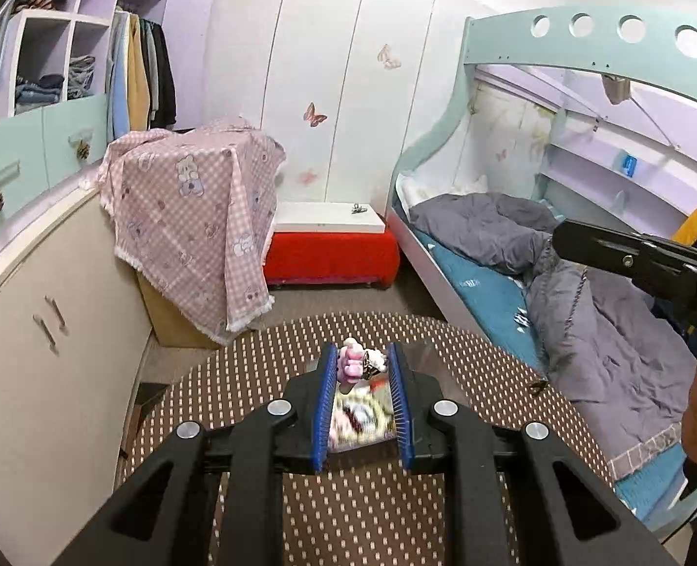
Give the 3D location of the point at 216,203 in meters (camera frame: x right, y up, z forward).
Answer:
(-0.410, 0.241, 0.847)

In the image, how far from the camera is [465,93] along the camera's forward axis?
1410 millimetres

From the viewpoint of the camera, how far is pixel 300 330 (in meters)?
0.409

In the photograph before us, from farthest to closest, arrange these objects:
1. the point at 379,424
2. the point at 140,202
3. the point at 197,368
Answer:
the point at 140,202, the point at 197,368, the point at 379,424

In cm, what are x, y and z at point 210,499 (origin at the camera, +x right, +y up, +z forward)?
(-3.7, -5.7, 5.7)

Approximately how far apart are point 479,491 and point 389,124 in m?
1.728

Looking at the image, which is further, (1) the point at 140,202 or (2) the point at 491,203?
(2) the point at 491,203

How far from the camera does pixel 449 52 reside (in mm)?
1267

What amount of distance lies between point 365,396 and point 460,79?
1770 millimetres

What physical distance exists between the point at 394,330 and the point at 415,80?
1533 millimetres

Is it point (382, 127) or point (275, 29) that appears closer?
point (275, 29)

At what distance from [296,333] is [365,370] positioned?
288 mm

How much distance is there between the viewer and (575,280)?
805 millimetres

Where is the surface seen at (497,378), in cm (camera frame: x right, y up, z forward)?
(20.5, -13.5, 36.8)

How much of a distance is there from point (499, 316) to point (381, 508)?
2.902ft

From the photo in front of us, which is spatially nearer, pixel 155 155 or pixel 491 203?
pixel 155 155

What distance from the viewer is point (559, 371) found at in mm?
656

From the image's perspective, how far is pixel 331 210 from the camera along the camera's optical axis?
62.62 inches

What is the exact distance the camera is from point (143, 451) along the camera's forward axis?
0.220 meters

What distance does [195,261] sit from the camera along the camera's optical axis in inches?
36.42

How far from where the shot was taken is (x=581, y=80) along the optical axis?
1.230 metres

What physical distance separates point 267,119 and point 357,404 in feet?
4.909

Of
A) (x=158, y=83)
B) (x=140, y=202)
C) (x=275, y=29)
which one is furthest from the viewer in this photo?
(x=275, y=29)
